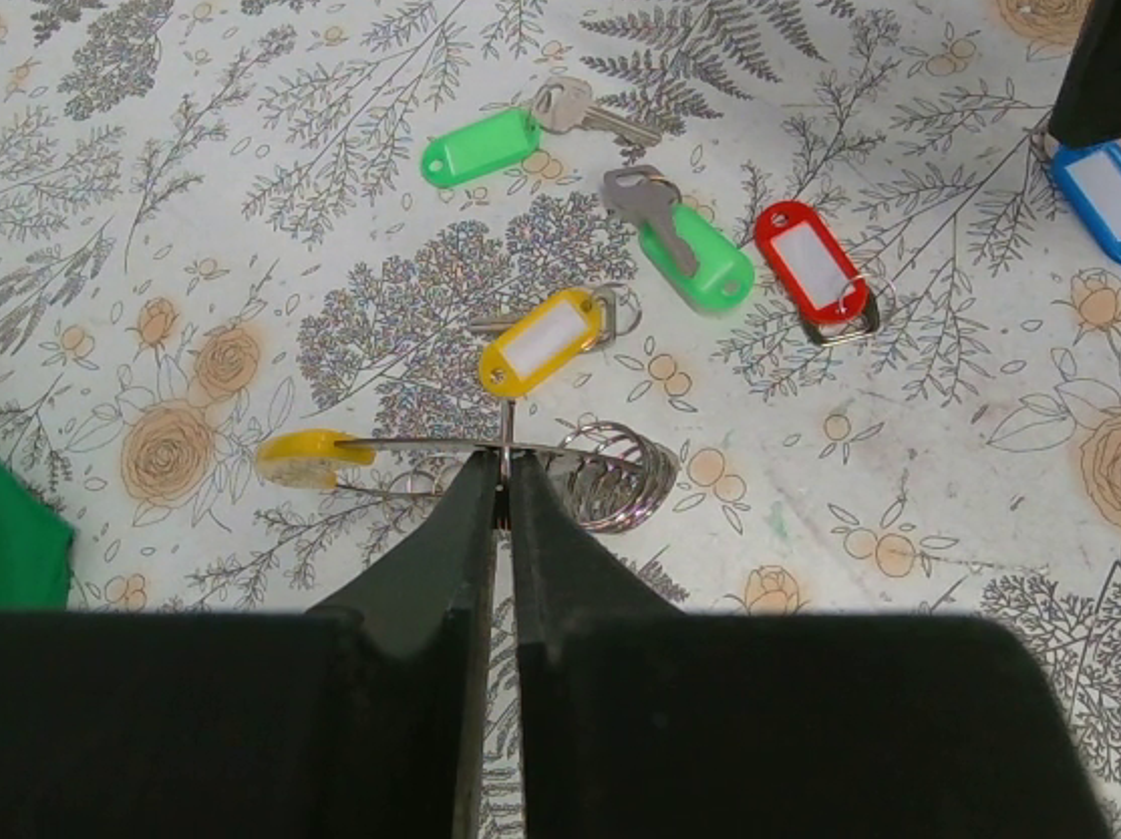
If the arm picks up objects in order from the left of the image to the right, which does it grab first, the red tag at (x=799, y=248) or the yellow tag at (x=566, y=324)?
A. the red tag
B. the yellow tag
B. the yellow tag
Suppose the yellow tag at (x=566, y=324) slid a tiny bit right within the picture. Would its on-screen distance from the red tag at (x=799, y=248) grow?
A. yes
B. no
B. no
